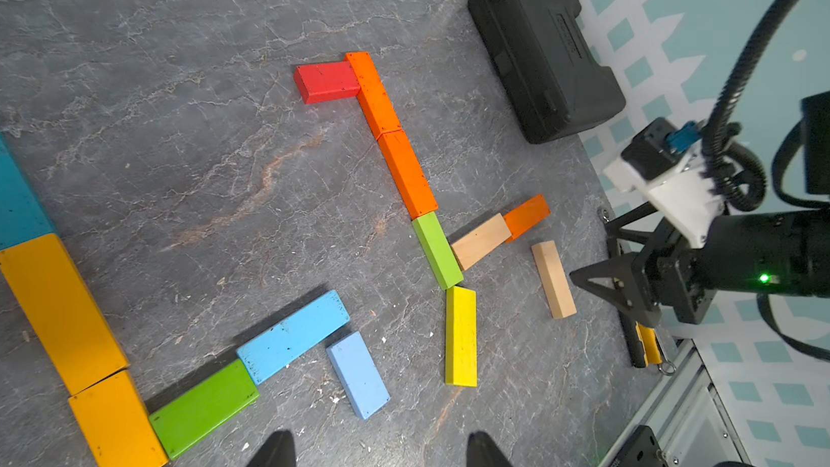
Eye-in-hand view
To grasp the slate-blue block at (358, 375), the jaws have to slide left.
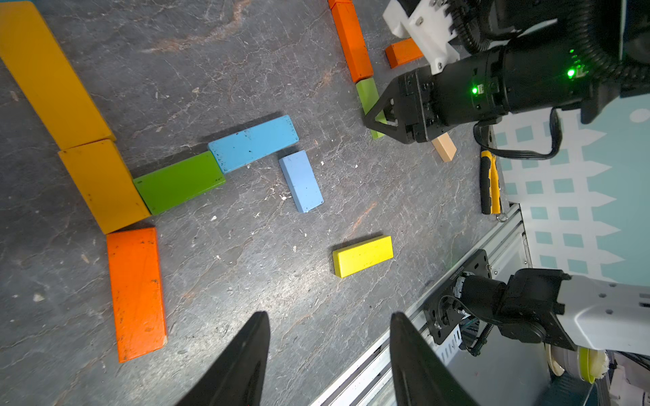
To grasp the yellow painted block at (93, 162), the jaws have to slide left.
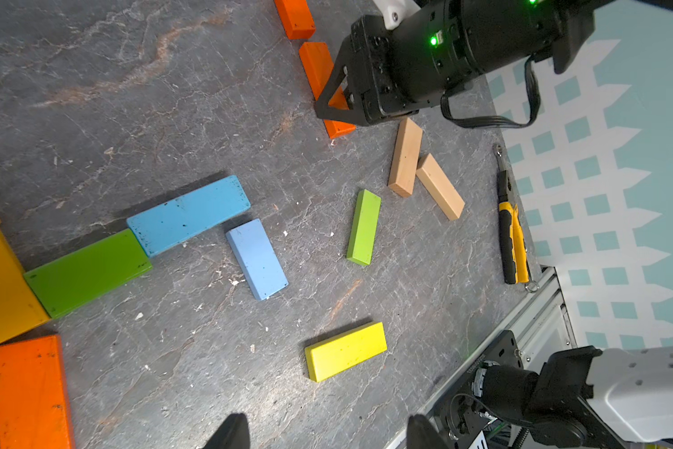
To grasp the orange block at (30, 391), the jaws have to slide left.
